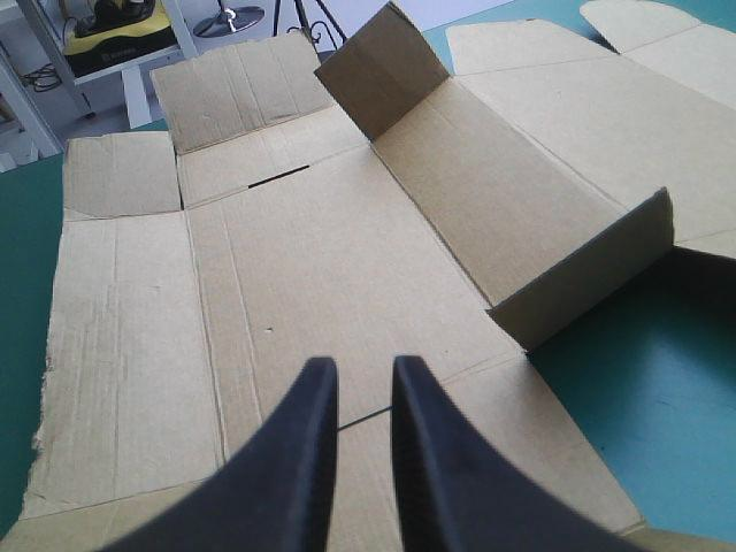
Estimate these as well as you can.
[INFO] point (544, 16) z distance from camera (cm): 67.1
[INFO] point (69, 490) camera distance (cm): 32.1
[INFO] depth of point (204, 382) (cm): 36.2
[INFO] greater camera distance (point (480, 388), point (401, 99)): point (401, 99)
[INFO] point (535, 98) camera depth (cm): 53.7
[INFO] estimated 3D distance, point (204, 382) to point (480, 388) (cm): 17.2
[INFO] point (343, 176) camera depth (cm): 51.3
